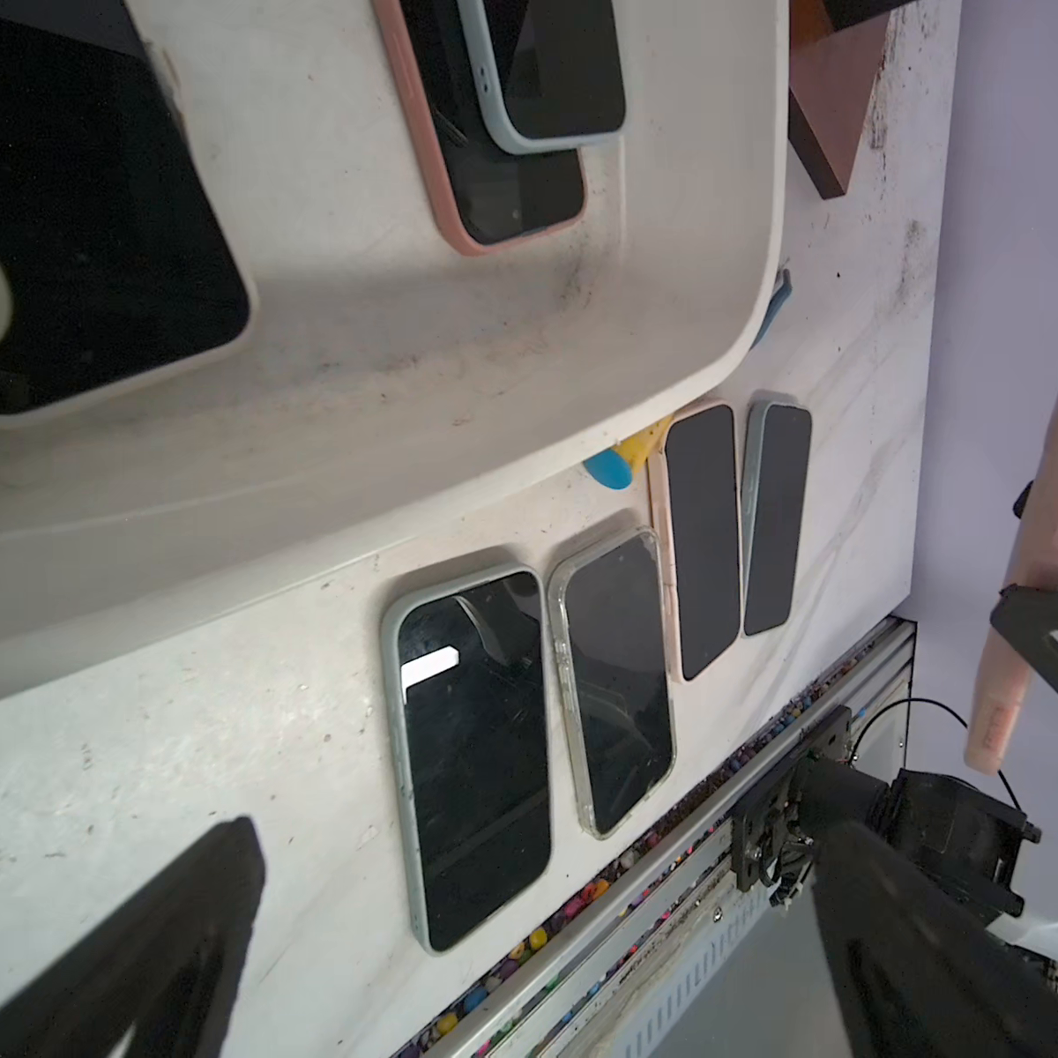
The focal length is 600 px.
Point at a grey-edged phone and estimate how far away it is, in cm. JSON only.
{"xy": [780, 424], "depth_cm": 40.1}
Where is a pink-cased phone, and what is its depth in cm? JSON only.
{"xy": [404, 63], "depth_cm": 19.6}
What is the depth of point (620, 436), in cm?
18.2
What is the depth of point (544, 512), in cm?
27.8
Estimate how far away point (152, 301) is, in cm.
15.3
